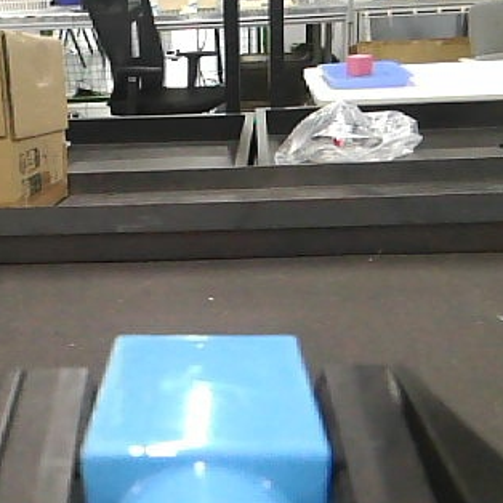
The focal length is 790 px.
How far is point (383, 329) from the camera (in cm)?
77.5
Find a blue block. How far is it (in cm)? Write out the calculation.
Position in the image: (207, 447)
Edge pixels: (84, 478), (329, 478)
Size in the image = 329 − 84 = 245 px
Physical size ≈ 2.7 cm
Depth = focal length × physical size / size in the image = 790 × 2.7 / 245 = 8.7 cm
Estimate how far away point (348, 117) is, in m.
1.62
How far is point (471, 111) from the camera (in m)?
1.80
